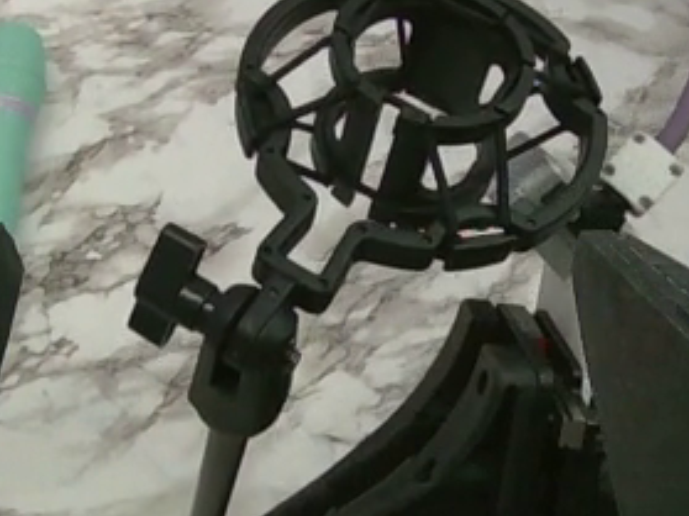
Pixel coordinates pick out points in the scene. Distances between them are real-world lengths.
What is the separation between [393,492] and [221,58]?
1.363 ft

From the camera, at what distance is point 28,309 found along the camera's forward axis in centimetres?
52.5

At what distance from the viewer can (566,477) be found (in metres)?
0.287

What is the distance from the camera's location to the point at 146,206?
575 mm

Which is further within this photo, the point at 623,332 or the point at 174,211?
the point at 174,211

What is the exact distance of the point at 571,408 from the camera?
0.282m

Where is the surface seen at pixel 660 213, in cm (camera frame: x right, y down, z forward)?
(21.3, -3.0, 65.2)

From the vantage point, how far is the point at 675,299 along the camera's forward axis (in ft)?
0.371

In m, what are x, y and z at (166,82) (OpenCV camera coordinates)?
(-0.117, -0.116, 0.629)

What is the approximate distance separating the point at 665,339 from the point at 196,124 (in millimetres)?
528

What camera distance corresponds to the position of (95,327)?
527 millimetres

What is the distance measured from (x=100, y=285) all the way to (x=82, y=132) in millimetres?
110

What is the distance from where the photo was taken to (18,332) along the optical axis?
517mm

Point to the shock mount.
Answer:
[411,90]

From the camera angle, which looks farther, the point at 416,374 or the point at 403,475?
the point at 416,374

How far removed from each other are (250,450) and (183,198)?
159mm

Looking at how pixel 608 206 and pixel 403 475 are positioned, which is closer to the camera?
pixel 608 206

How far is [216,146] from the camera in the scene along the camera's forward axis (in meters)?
0.608
